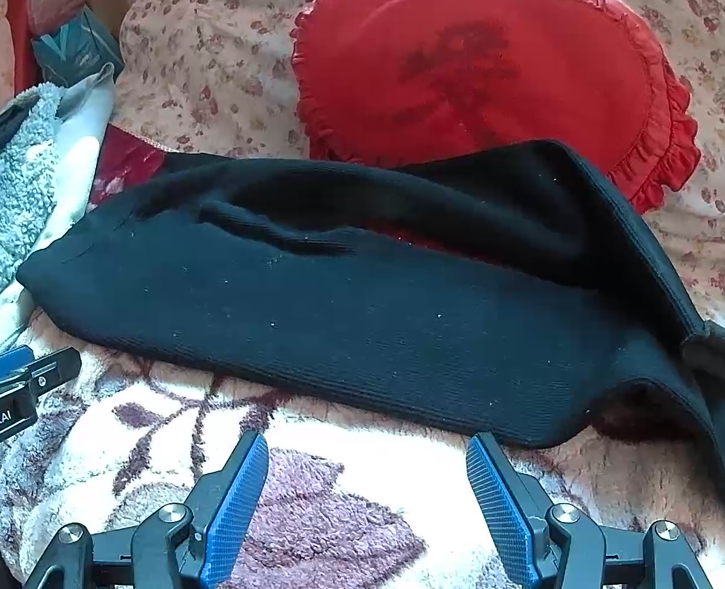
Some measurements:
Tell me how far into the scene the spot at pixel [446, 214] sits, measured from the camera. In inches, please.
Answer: around 9.3 in
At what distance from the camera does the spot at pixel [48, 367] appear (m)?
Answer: around 0.146 m
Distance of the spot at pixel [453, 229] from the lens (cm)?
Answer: around 23.7 cm
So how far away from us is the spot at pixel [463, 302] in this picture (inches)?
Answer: around 7.8 in
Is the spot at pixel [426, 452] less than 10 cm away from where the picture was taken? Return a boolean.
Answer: false
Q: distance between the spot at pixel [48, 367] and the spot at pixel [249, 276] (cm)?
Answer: around 13.4 cm
